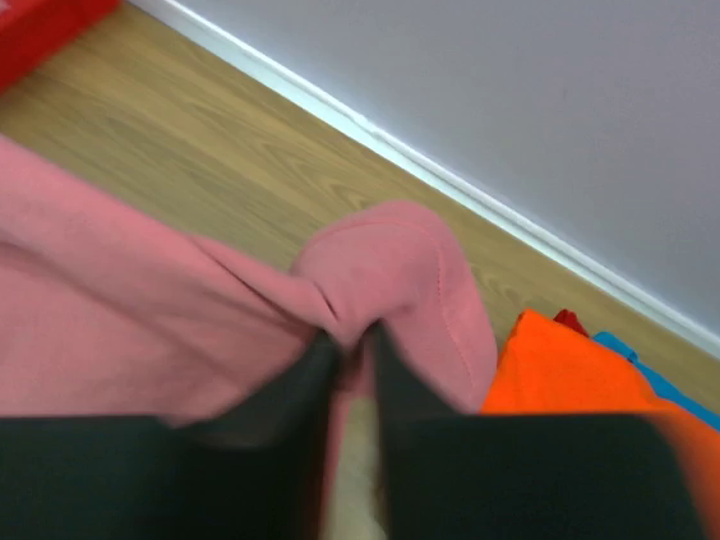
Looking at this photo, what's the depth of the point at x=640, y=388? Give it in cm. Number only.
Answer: 36.5
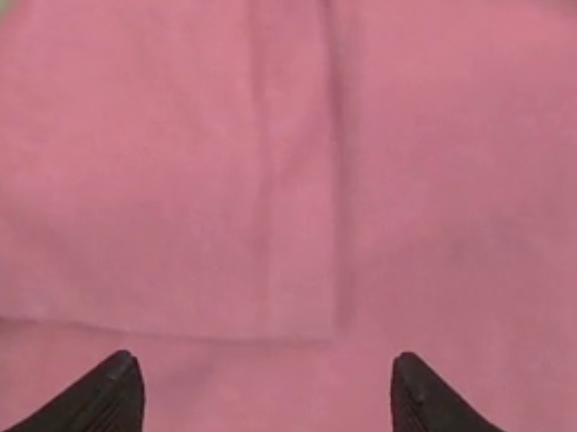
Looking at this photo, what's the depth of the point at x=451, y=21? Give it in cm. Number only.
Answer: 23.2
